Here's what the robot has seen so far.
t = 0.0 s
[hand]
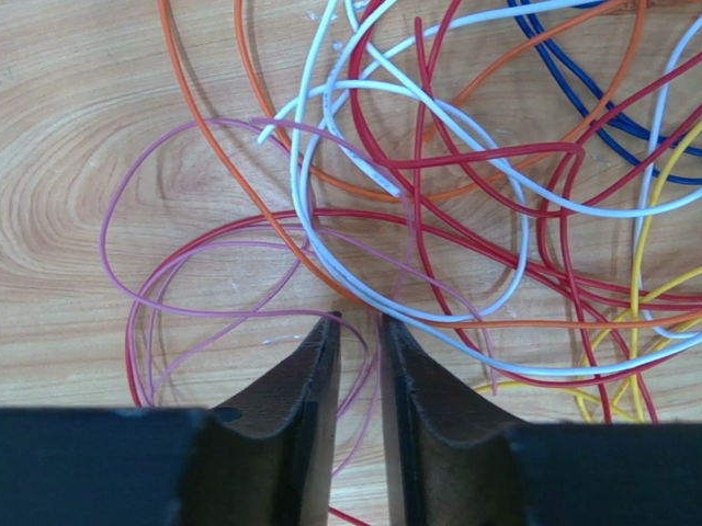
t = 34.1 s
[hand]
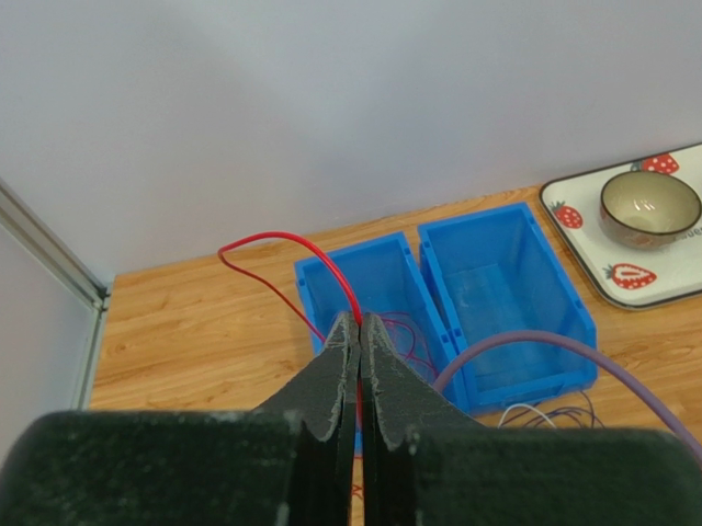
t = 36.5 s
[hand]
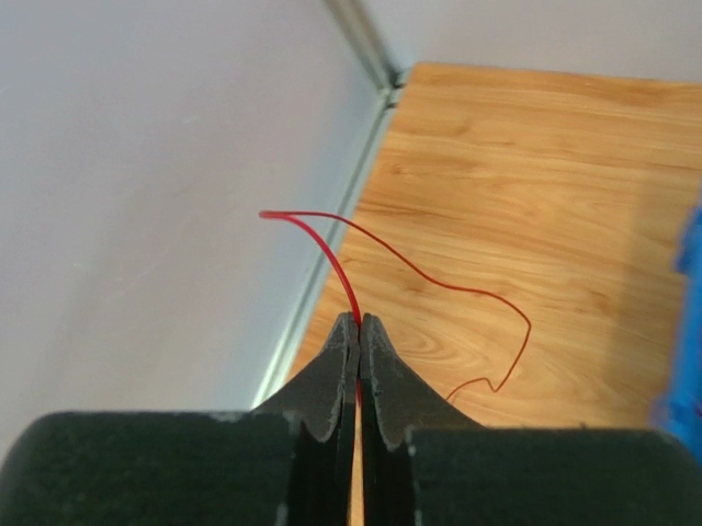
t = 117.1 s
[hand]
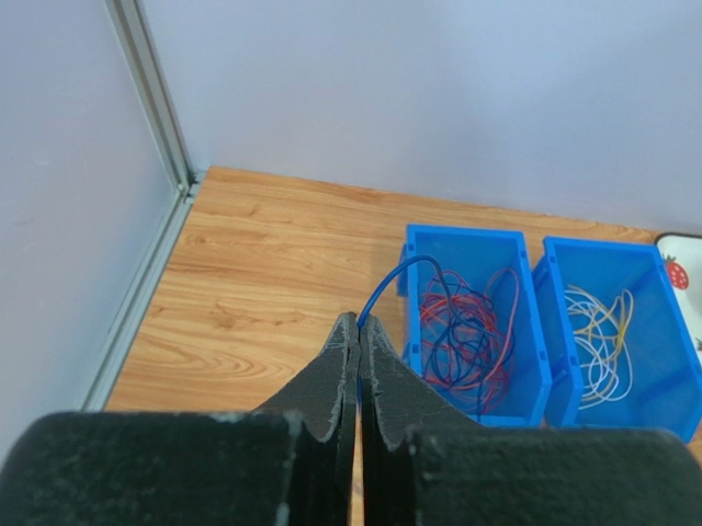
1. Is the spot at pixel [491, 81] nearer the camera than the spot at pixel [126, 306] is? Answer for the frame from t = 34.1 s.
Yes
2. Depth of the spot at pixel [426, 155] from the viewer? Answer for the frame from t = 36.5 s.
Roughly 22.0 inches from the viewpoint.
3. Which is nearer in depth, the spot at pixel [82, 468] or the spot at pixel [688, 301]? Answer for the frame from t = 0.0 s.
The spot at pixel [82, 468], I think.
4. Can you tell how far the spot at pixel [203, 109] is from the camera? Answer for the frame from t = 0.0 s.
I'd say 5.4 inches.
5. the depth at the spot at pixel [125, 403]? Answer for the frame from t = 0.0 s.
It's 6.5 inches away.
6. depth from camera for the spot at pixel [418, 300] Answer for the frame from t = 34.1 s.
Roughly 23.6 inches.
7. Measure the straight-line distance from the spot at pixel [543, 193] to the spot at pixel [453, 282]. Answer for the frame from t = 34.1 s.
Estimated: 9.1 inches.
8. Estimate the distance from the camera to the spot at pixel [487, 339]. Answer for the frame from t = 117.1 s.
It's roughly 24.7 inches from the lens.
